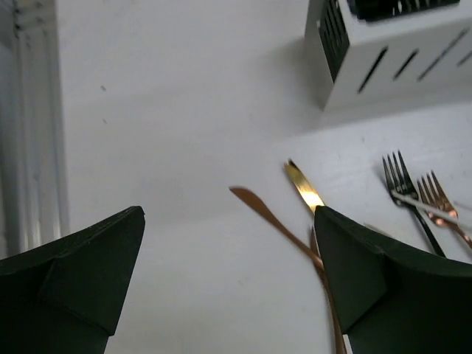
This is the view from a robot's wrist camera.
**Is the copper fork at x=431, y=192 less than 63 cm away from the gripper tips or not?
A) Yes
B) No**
A

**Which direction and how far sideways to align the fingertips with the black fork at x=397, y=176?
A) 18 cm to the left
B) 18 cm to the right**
B

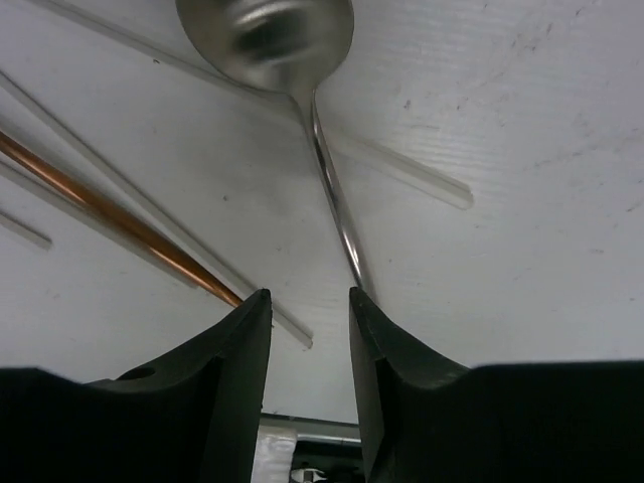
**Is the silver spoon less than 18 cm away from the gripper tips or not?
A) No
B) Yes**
B

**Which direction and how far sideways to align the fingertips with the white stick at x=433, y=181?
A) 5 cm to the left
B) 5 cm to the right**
B

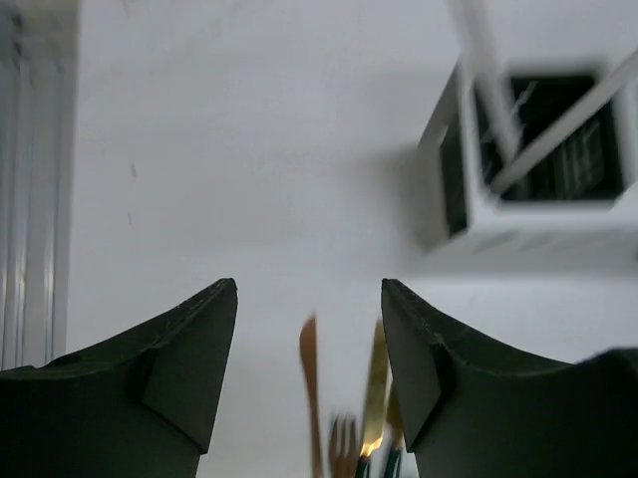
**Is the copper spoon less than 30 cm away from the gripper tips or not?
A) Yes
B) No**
A

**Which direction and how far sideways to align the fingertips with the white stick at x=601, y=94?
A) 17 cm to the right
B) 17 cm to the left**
A

